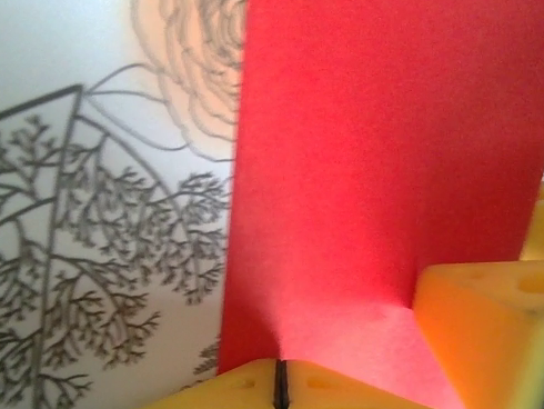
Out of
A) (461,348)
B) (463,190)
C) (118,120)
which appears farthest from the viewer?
(463,190)

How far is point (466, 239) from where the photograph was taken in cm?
11.9

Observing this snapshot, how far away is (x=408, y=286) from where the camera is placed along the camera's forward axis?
11.1cm

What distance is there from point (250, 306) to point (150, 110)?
4.2 cm

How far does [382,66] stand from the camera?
86mm

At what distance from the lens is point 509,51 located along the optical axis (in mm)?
106

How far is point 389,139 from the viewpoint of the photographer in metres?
0.092

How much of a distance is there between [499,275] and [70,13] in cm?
9.0

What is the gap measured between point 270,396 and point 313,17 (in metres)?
0.065

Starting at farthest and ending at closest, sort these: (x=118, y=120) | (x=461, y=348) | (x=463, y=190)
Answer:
1. (x=463, y=190)
2. (x=461, y=348)
3. (x=118, y=120)

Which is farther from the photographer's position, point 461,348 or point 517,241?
point 517,241

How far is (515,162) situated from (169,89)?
10.0cm

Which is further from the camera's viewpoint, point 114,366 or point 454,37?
point 454,37

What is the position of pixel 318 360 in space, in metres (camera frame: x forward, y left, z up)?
(0.100, -0.011, -0.037)

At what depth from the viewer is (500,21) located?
102 mm

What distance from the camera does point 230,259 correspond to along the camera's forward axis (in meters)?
0.078

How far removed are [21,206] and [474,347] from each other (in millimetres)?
84

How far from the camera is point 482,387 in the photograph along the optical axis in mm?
84

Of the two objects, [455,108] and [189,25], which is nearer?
[189,25]

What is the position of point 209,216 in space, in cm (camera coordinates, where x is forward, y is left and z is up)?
(7.3, 1.1, -0.2)

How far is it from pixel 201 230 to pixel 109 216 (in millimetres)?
16

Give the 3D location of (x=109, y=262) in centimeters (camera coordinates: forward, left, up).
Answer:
(6.3, 2.4, -0.9)

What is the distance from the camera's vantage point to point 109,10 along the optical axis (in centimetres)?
5.5
